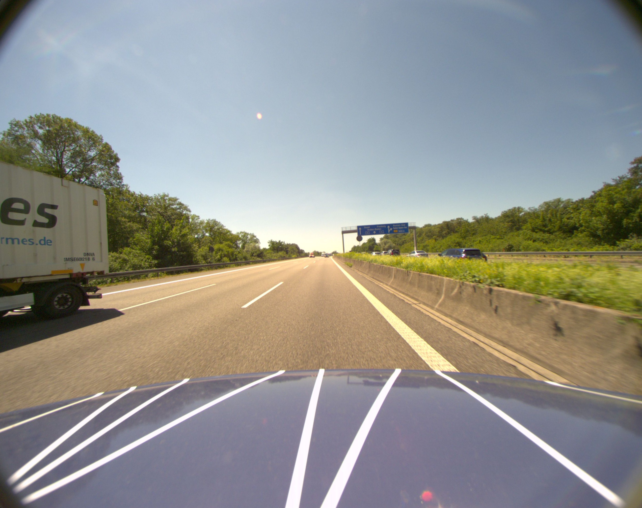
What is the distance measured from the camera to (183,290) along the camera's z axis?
1132 centimetres

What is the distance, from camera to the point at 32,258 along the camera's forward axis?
551 cm

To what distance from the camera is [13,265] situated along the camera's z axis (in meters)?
5.17

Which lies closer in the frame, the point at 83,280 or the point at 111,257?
the point at 83,280

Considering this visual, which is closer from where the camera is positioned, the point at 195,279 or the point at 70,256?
the point at 70,256

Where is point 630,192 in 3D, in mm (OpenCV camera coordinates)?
(28294, -5868, 20703)

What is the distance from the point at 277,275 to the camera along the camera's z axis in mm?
17571

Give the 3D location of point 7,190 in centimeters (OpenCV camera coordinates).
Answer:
(-713, -149, 511)

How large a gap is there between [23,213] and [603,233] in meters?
37.3

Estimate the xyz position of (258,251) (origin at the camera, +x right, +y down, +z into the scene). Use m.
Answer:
(-16.14, -1.24, 57.48)

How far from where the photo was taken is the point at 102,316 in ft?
22.0

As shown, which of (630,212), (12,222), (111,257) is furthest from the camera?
(630,212)

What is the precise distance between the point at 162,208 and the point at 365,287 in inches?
2633

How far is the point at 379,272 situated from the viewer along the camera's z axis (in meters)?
12.2

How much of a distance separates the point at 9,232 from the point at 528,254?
17.5 meters

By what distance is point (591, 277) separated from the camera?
4.01m

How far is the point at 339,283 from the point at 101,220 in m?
9.79

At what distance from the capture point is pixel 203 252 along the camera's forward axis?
32307mm

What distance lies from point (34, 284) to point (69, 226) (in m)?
1.70

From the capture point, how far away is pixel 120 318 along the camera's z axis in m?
6.34

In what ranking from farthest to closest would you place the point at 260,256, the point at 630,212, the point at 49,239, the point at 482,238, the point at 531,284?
1. the point at 260,256
2. the point at 482,238
3. the point at 630,212
4. the point at 49,239
5. the point at 531,284

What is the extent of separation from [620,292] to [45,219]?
464 inches

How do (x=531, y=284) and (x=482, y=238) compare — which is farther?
(x=482, y=238)
